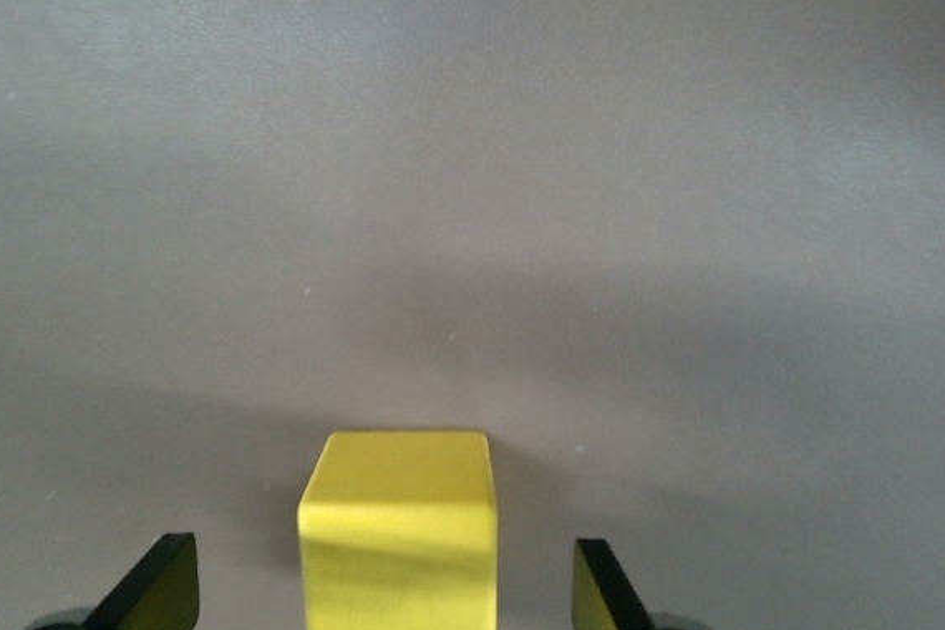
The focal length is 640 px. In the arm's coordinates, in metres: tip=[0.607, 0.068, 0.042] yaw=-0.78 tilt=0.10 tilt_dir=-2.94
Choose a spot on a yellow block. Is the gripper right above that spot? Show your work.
Yellow block: pixel (398, 549)
Spot straight below the gripper: (391, 554)
Offset right in the image ≈ 0.002 m
Offset up in the image ≈ 0.005 m
Image right, in the arm's axes = (cos(yaw), sin(yaw)) = (cos(-0.78), sin(-0.78)) = (0.711, -0.703)
Image up, in the arm's axes = (-sin(yaw), cos(yaw)) = (0.703, 0.711)
Move = offset right · image right + offset up · image up = 0.002 · (0.711, -0.703) + 0.005 · (0.703, 0.711) = (0.005, 0.002) m
Target = tip + move = (0.607, 0.068) + (0.005, 0.002) = (0.612, 0.070) m
Distance to move = √(0.005² + 0.002²) = 0.005 m
Lined up (within 0.02 m)? 0.005 < 0.02, so yes
